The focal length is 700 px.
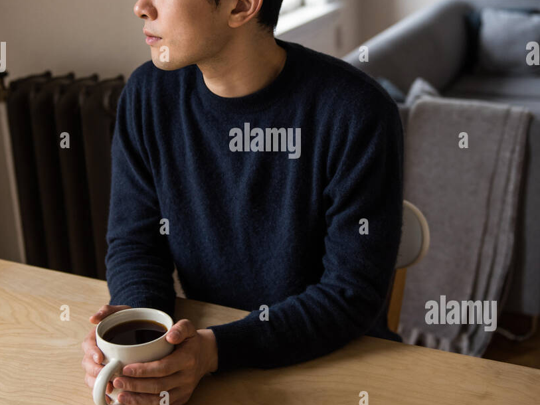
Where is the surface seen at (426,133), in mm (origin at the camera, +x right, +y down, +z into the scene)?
(473, -211, 2125)

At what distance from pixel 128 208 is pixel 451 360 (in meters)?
0.60

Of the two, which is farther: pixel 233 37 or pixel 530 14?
pixel 530 14

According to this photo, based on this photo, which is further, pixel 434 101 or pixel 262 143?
pixel 434 101

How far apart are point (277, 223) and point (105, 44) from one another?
1190 millimetres

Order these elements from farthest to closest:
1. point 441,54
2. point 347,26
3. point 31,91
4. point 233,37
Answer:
point 347,26, point 441,54, point 31,91, point 233,37

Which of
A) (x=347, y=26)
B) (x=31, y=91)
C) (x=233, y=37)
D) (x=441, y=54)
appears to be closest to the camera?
(x=233, y=37)

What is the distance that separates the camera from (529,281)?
7.35 feet

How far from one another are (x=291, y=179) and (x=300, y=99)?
0.13 meters

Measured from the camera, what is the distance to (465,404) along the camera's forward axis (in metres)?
0.83

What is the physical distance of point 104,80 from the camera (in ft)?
6.65

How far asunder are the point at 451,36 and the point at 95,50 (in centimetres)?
235

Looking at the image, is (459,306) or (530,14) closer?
(459,306)

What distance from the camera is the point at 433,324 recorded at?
224 cm

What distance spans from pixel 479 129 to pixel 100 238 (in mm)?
1165

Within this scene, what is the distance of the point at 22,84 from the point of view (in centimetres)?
205

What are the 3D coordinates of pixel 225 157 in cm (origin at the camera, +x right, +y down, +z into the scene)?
(-7, -7, 112)

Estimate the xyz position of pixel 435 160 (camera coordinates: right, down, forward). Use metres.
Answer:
(0.50, -0.13, 2.14)

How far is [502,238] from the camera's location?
6.99 ft

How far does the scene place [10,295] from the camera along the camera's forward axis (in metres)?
1.10

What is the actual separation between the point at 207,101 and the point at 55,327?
415 mm

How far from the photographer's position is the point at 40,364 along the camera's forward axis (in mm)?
928

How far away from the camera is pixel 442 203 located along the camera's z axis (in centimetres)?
217
